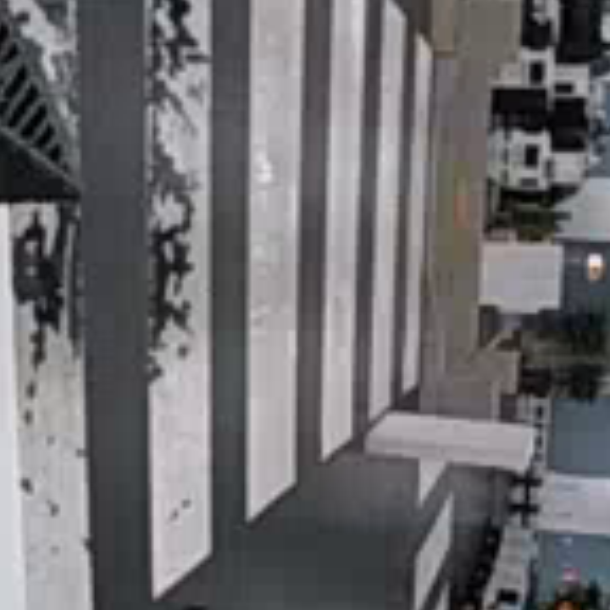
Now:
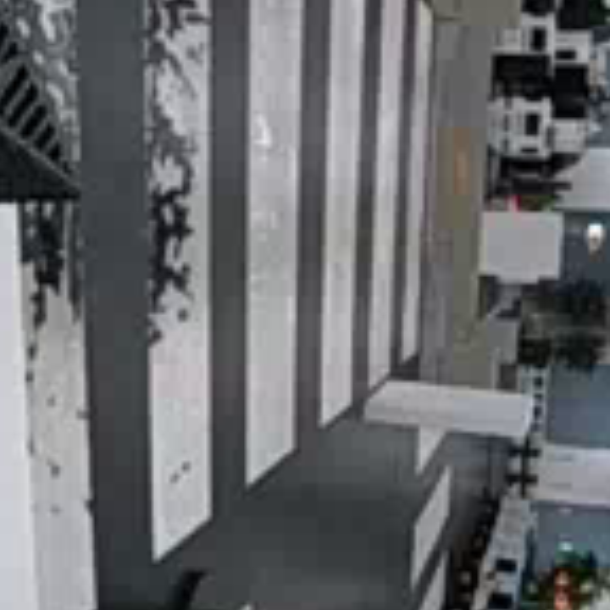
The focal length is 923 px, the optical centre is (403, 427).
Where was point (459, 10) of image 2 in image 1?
[458, 45]
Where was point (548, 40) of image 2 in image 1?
[546, 73]
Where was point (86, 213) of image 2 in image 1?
[86, 252]
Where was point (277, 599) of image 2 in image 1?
out of view
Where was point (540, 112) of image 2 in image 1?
[538, 144]
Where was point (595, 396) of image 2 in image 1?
[596, 425]
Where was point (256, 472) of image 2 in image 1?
[257, 506]
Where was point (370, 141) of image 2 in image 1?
[371, 176]
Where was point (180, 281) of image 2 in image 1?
[180, 317]
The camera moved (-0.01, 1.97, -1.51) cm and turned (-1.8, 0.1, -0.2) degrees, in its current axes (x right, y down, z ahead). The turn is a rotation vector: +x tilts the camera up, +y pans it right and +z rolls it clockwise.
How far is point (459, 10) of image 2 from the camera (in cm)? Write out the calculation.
Same point in image 1: (458, 45)
Lens distortion: small
Without the rotation = (458, 45) rotated by (1.8, -0.1, 0.2) degrees = (459, 11)
Parallax in y = 11 - 10 = 1 px, too small to triangulate
Depth by eye ≈ 615.1 cm
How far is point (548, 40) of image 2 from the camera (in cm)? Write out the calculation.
Same point in image 1: (546, 73)
Lens distortion: small
Without the rotation = (546, 73) rotated by (1.8, -0.1, 0.2) degrees = (547, 40)
Parallax in x = 547 - 548 = -1 px, too small to triangulate
Depth by eye ≈ 863.2 cm
